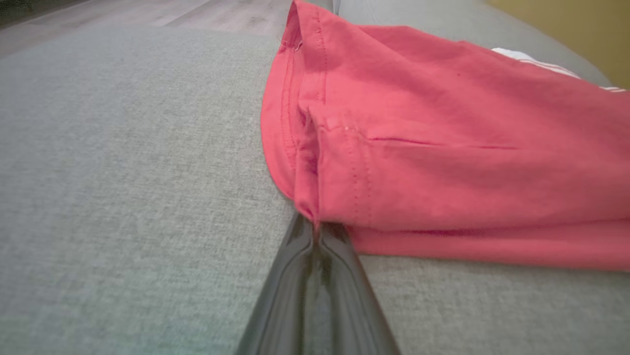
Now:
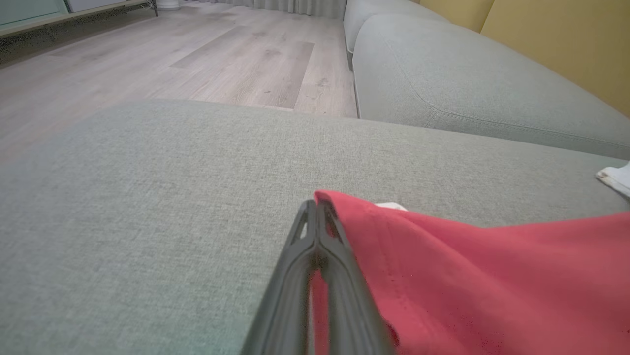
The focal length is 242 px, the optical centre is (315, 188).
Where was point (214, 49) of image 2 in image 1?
[198, 16]
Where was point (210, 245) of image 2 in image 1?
[144, 86]
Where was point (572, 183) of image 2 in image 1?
hidden
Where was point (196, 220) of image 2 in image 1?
[136, 75]
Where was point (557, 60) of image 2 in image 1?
[534, 16]
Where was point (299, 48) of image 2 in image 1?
[286, 15]
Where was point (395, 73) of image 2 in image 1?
[367, 21]
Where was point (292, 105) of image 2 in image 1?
hidden
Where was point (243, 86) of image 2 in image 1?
hidden
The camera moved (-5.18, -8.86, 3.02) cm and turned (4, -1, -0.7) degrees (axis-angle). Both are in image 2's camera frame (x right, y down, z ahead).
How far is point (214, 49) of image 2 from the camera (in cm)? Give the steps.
Same point in image 1: (198, 16)
Lens distortion: small
Corrected for the turn = (198, 16) rotated by (-4, 1, 0.7) degrees = (210, 40)
Shift in y = 40 − 49 = -9 px, too small to triangulate
Depth by eye ≈ 153.9 cm
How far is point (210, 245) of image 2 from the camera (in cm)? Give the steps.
Same point in image 1: (144, 86)
Lens distortion: small
Corrected for the turn = (144, 86) rotated by (-4, 1, 0.7) degrees = (156, 104)
Shift in y = 104 − 245 = -141 px
Pixels from centre = 104 − 188 = -84 px
Depth = (focal length × move down − pixels from centre × move ahead) ÷ shift = (242 × (-8.86) − (-84) × 3.02) ÷ (-141) = (-2144.12 − (-253.68)) ÷ (-141) = -1890.44 ÷ (-141) = 13.4 cm
